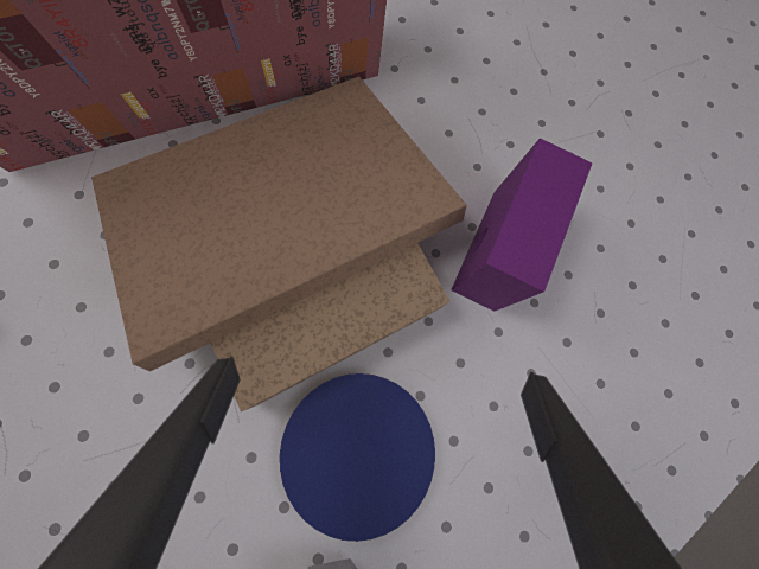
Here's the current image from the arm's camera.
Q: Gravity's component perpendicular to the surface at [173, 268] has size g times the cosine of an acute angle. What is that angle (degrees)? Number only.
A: 16
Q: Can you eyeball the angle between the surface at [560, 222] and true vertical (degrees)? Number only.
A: 90
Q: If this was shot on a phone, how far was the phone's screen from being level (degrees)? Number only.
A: 14
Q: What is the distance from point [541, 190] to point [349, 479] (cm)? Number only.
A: 18.4
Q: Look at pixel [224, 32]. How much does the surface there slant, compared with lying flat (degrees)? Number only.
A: 90
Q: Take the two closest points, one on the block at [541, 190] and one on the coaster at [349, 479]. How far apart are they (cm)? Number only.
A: 6.8
